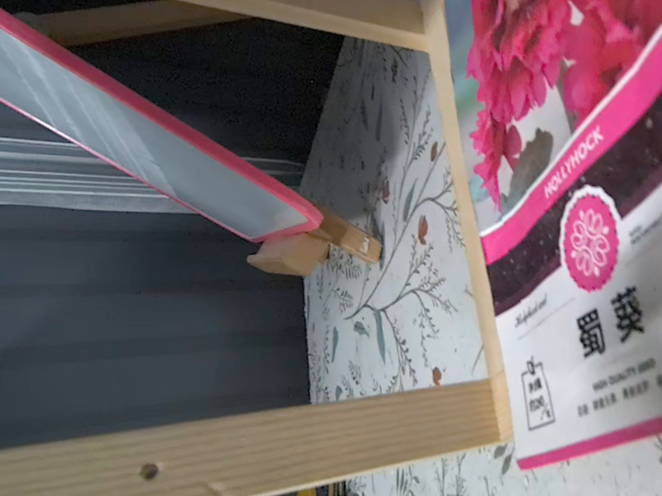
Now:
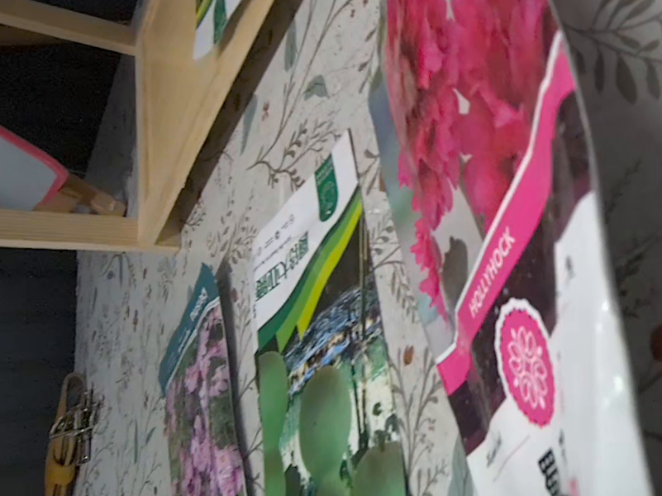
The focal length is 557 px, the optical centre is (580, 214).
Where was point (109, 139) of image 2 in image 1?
[337, 136]
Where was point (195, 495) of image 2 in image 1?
out of view
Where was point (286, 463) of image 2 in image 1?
out of view
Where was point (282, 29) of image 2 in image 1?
out of view
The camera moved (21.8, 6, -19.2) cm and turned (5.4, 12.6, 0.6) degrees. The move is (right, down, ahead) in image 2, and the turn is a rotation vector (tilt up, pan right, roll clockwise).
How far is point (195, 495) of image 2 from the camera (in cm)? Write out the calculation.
In image 1: out of view, so can't triangulate
Depth by eye ≈ 29.2 cm
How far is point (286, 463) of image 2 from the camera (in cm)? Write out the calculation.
In image 1: out of view, so can't triangulate
Depth by eye ≈ 22.2 cm
